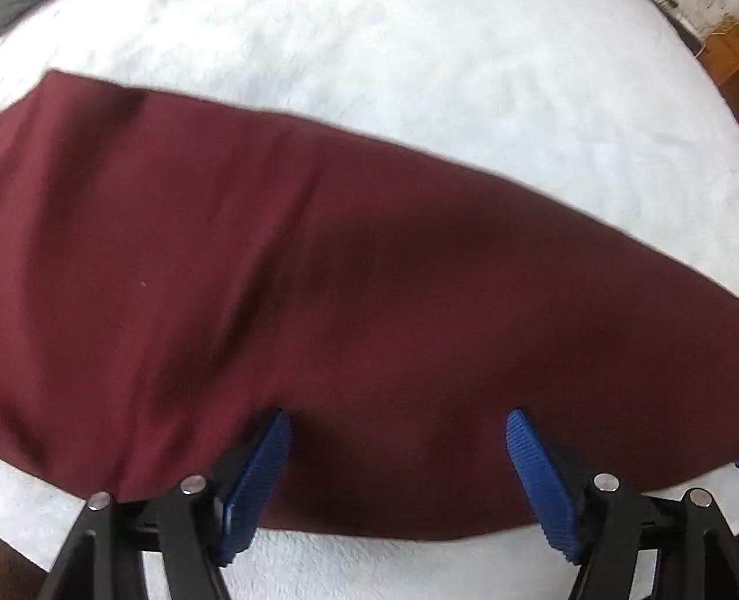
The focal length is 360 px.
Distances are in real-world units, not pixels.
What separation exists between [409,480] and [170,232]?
14.0 centimetres

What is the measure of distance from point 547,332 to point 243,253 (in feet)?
0.41

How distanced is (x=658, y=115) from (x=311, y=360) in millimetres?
385

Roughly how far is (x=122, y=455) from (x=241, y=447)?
0.07 meters

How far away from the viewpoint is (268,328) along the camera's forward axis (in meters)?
0.13

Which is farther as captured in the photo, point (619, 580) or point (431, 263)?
point (431, 263)

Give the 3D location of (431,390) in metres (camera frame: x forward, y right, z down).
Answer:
(0.126, 0.022, 0.033)

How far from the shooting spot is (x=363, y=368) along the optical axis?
126mm

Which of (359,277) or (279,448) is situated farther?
(359,277)

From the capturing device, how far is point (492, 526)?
0.12m

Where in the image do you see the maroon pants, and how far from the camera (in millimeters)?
(294, 293), 132 millimeters

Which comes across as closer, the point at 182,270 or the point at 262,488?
the point at 262,488

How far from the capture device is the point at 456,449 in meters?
0.12

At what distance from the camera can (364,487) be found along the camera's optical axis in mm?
120

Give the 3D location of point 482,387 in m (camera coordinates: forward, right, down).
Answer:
(0.128, 0.042, 0.033)

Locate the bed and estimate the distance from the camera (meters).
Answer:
(399, 37), 0.209 meters

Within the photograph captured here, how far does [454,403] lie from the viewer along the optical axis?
0.13 meters

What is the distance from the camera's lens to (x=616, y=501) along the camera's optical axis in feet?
0.18

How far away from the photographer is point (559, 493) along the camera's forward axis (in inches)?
2.64
